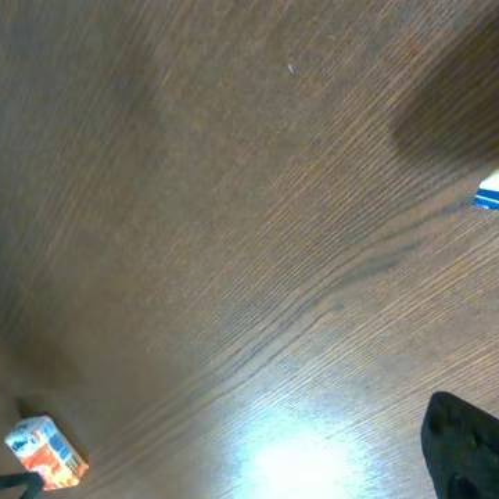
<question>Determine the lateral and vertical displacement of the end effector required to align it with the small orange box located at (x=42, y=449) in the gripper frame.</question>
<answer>16.0 cm left, 28.5 cm down</answer>
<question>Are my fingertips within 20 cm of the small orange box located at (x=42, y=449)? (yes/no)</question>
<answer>no</answer>
